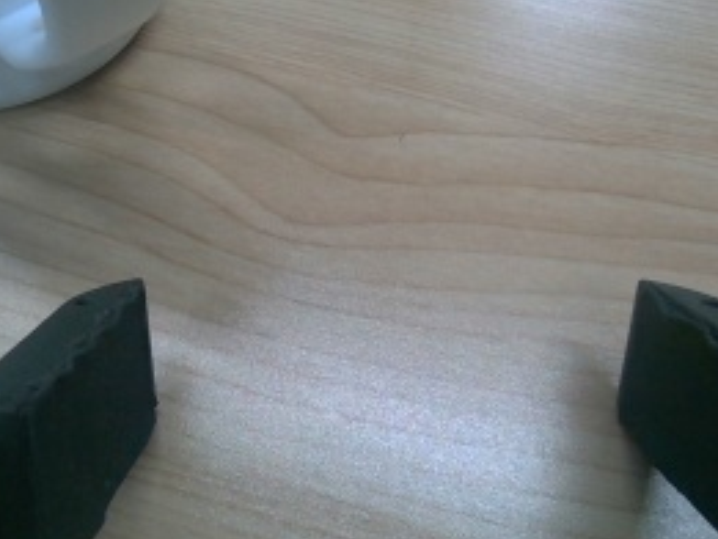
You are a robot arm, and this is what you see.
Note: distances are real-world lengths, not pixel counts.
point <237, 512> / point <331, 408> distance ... 2.3 centimetres
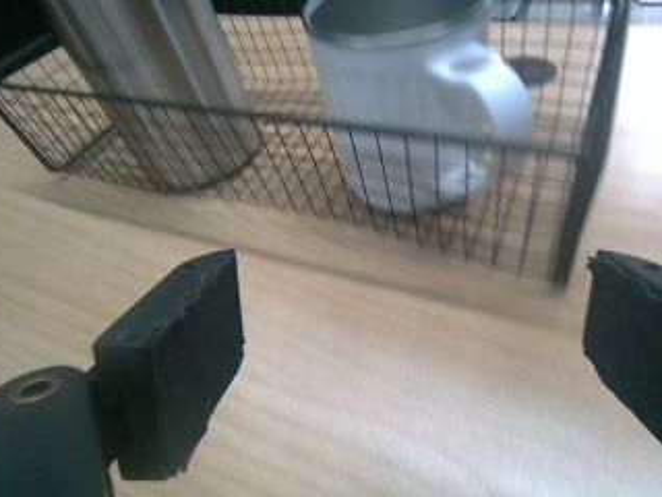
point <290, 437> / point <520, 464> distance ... 9.1 centimetres
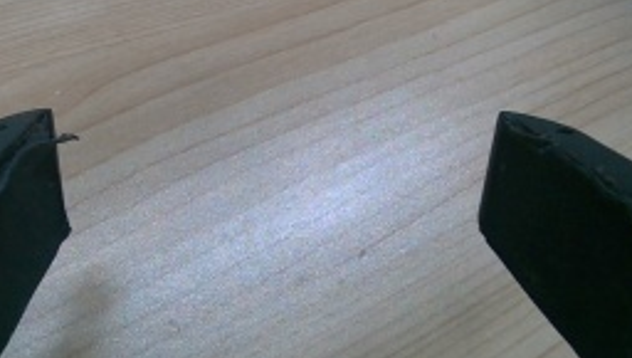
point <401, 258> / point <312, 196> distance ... 2.7 centimetres
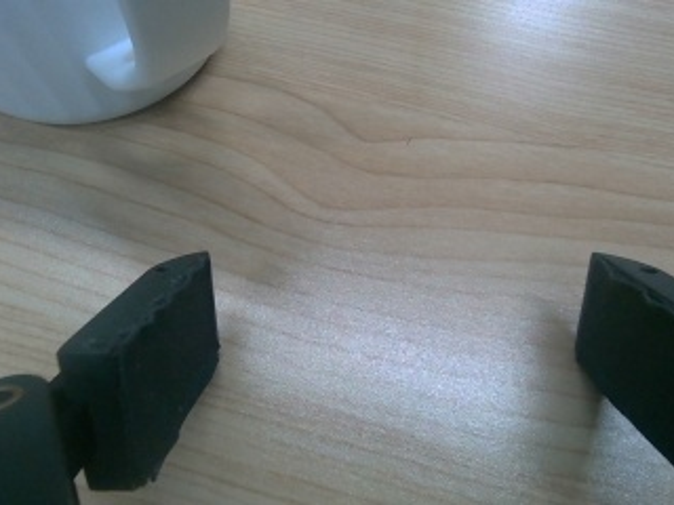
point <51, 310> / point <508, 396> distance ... 10.7 centimetres
